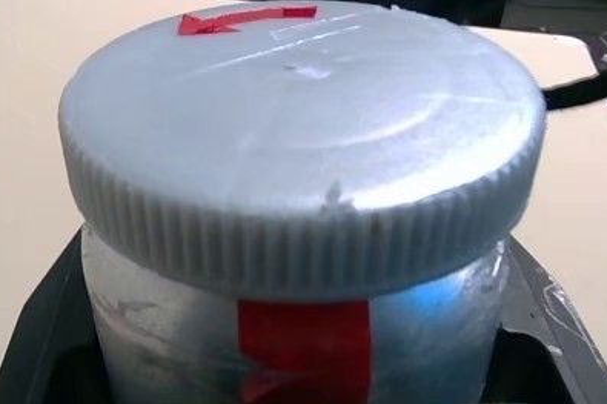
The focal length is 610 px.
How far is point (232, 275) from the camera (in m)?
0.063
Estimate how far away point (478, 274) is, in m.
0.074
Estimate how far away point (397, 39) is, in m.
0.088
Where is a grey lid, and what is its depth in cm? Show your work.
Location: (335, 155)
Opposite edges: (65, 151), (538, 151)
Apparent span = 538 - 65 = 473 px
Physical span: about 5.4 cm
Depth = focal length * physical span / apparent span = 610 * 5.4 / 473 = 7.0 cm
